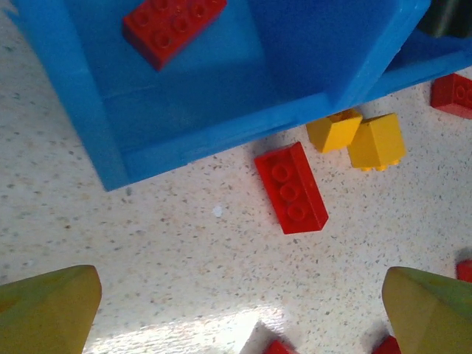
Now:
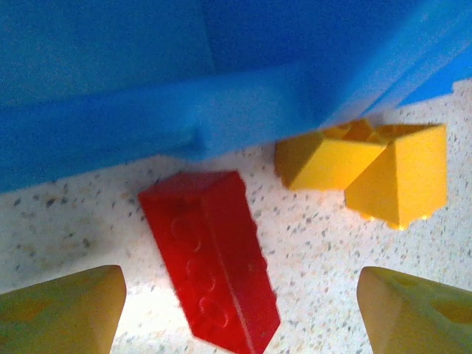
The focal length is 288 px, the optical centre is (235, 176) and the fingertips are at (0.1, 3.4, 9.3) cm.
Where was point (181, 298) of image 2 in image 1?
[275, 212]
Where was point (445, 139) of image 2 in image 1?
[397, 119]
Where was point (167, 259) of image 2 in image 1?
[269, 191]
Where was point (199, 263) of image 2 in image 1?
[288, 185]
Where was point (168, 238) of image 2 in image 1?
[270, 179]
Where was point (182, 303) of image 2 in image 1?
[277, 215]
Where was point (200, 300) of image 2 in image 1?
[287, 208]
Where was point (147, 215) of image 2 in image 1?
[258, 169]
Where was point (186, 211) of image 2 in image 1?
[280, 161]
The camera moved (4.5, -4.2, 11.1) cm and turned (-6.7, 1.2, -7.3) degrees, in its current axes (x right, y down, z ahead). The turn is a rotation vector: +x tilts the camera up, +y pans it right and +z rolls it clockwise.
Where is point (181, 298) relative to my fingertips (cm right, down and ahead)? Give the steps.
Same point in image 1: (275, 212)
Lens distortion: small
Corrected for the turn = (275, 212) rotated by (6.7, -1.2, 7.3) degrees = (266, 183)
Shift in y = 183 - 298 = -115 px
Pixels from centre = 183 - 176 = 7 px
Depth = (focal length * move down - pixels from centre * move ahead) / shift = (288 * (-4.2) - 7 * 11.1) / (-115) = (-1209.6 - 77.7) / (-115) = -1287.3 / (-115) = 11.2 cm
Right of the camera = (x - centre x) * depth / focal length = (181 - 235) * 11.2 / 288 = -2.1 cm
Down from the camera = (y - centre y) * depth / focal length = (298 - 176) * 11.2 / 288 = 4.7 cm
Offset = (right, down, depth) - fingertips = (-2.1, 4.7, 11.2) - (0.1, 3.4, 9.3) = (-2.2, 1.3, 1.9) cm
Is that point where the fingertips would close? no
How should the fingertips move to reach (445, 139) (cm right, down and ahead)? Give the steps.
Same point in image 1: (397, 119)
Lens distortion: small
Corrected for the turn = (397, 119) rotated by (6.7, -1.2, 7.3) degrees = (401, 105)
Shift in x = 401 - 445 = -44 px
Pixels from centre = 401 - 235 = 166 px
Depth = (focal length * move right - pixels from centre * move ahead) / shift = (288 * 4.5 - 166 * 11.1) / (-44) = (1296 - 1842.6) / (-44) = -546.6 / (-44) = 12.4 cm
Right of the camera = (x - centre x) * depth / focal length = (445 - 235) * 12.4 / 288 = 9.0 cm
Down from the camera = (y - centre y) * depth / focal length = (139 - 176) * 12.4 / 288 = -1.6 cm
Offset = (right, down, depth) - fingertips = (9.0, -1.6, 12.4) - (0.1, 3.4, 9.3) = (8.9, -5.0, 3.1) cm
Is that point where the fingertips would close? no
